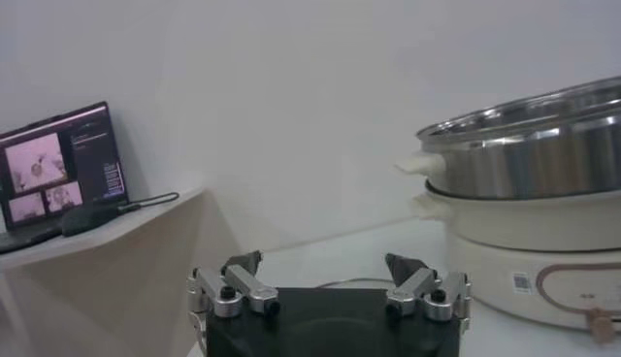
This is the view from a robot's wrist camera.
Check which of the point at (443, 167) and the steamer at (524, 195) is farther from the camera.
point at (443, 167)
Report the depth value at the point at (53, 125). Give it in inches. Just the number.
30.6
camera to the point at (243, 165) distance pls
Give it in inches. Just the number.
30.2
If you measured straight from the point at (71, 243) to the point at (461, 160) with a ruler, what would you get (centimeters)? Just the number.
54.8
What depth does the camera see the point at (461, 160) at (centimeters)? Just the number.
35.1
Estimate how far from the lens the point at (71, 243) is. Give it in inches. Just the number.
18.5
